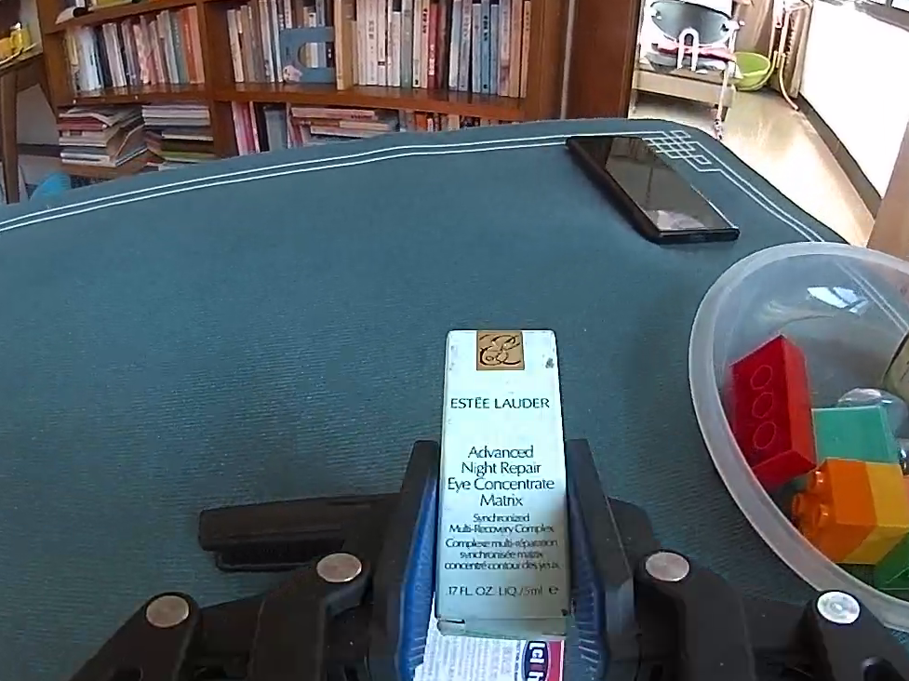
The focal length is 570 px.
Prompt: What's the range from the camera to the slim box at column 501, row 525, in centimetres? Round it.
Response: approximately 10 cm

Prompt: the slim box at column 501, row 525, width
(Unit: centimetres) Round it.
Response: approximately 2 cm

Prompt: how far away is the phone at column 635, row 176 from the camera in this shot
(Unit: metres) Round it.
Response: approximately 0.43 m

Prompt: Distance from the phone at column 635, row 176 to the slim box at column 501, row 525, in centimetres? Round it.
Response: approximately 37 cm

